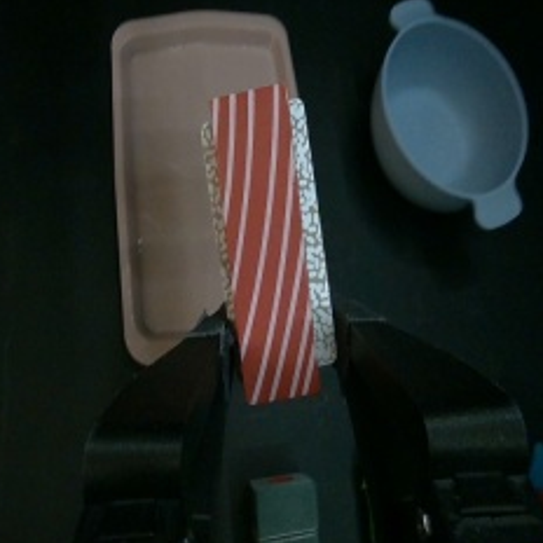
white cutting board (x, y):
not visible
tan tray position in the image:
x=165, y=115
camera depth of point x=111, y=520:
6.9 cm
